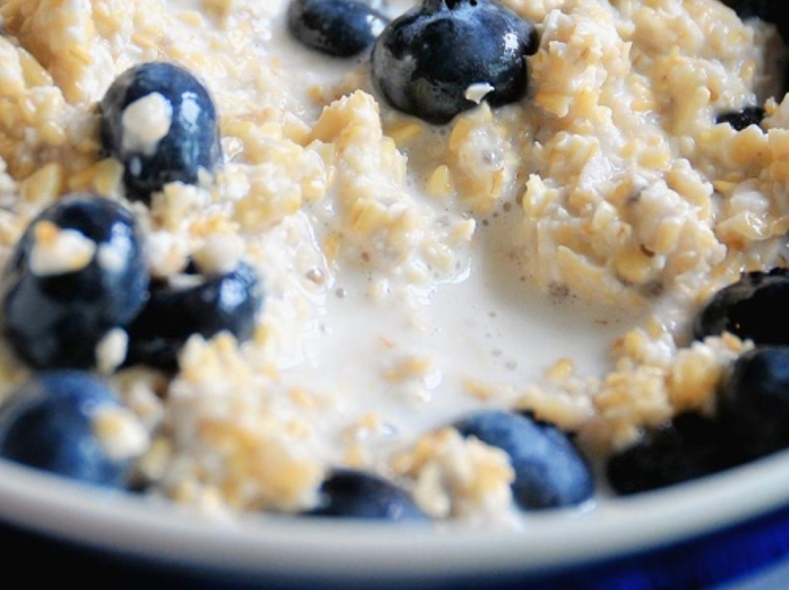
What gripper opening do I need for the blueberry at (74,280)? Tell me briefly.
The blueberry at (74,280): about 0.5 in.

